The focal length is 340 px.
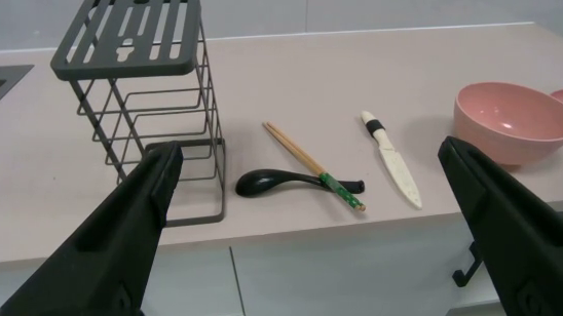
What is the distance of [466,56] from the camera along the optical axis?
743 millimetres

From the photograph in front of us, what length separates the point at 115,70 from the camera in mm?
273

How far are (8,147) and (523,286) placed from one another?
65.9 centimetres

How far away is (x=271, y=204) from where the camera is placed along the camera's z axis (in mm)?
418

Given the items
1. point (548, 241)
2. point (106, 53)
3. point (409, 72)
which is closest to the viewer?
point (548, 241)

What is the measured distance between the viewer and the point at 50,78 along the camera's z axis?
0.70m

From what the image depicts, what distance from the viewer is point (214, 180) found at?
17.76 inches

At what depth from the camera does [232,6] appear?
798mm

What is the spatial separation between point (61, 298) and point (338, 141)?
0.47m

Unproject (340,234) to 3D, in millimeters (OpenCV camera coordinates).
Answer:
(69, 91, 394)

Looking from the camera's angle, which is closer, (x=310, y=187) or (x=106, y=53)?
(x=106, y=53)

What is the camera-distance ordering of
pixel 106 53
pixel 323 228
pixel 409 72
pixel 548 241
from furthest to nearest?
pixel 409 72 → pixel 323 228 → pixel 106 53 → pixel 548 241

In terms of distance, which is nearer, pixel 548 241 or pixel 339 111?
pixel 548 241

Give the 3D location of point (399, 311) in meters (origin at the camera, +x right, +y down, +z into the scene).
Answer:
(0.216, 0.284, 0.606)

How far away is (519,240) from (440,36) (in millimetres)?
881

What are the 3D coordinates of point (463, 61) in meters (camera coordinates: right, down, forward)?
(0.392, -0.208, 0.724)

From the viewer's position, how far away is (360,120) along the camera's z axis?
0.56m

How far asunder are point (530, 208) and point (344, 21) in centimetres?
84.2

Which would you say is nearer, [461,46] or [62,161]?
[62,161]

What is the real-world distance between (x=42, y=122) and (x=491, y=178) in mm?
670

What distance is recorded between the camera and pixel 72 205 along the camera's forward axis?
43.2cm

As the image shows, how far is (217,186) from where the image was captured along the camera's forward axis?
1.451 feet

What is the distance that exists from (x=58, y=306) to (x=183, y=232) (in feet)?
1.11
